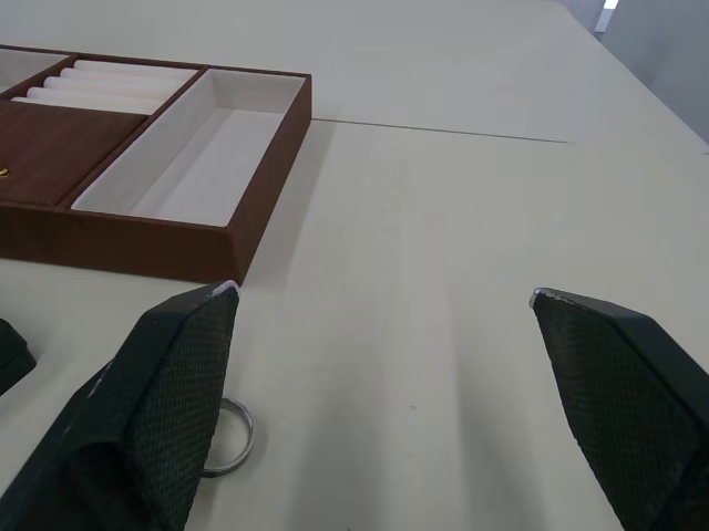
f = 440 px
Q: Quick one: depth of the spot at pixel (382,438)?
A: 12.5 cm
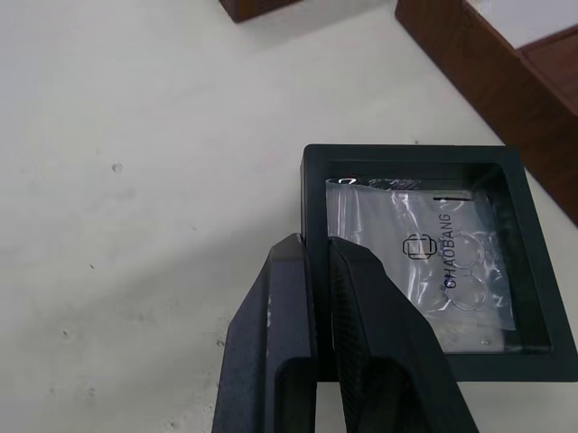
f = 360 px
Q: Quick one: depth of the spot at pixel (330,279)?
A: 8.8 cm
